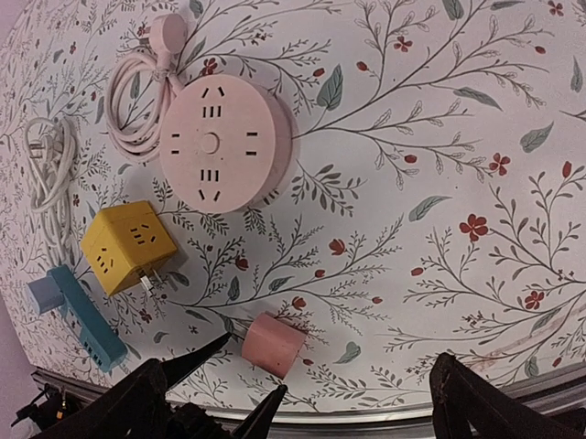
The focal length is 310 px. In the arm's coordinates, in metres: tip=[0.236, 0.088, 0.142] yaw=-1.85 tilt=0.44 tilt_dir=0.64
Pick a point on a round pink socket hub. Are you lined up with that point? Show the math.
Round pink socket hub: at (224, 130)
Spot straight below the gripper: (362, 259)
Error right in the image ≈ -0.088 m
Error up in the image ≈ 0.093 m
Image right, in the arm's axes = (cos(yaw), sin(yaw)) = (cos(-1.85), sin(-1.85)) = (-0.276, -0.961)
Image up, in the arm's axes = (-sin(yaw), cos(yaw)) = (0.961, -0.276)
Move = error right * image right + error up * image up = -0.088 * (-0.276, -0.961) + 0.093 * (0.961, -0.276) = (0.114, 0.059) m
New position = tip + move = (0.236, 0.088) + (0.114, 0.059) = (0.350, 0.147) m
Length of the move = sqrt(0.114^2 + 0.059^2) = 0.128 m
Lined up (within 0.02 m)? 0.128 >= 0.02, so no
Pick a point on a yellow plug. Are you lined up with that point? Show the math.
Yellow plug: at (126, 244)
Spot straight below the gripper: (362, 259)
Error right in the image ≈ -0.175 m
Error up in the image ≈ 0.012 m
Image right, in the arm's axes = (cos(yaw), sin(yaw)) = (cos(-1.85), sin(-1.85)) = (-0.276, -0.961)
Image up, in the arm's axes = (-sin(yaw), cos(yaw)) = (0.961, -0.276)
Move = error right * image right + error up * image up = -0.175 * (-0.276, -0.961) + 0.012 * (0.961, -0.276) = (0.060, 0.165) m
New position = tip + move = (0.236, 0.088) + (0.060, 0.165) = (0.296, 0.253) m
Length of the move = sqrt(0.060^2 + 0.165^2) = 0.176 m
Lined up (within 0.02 m)? 0.176 >= 0.02, so no
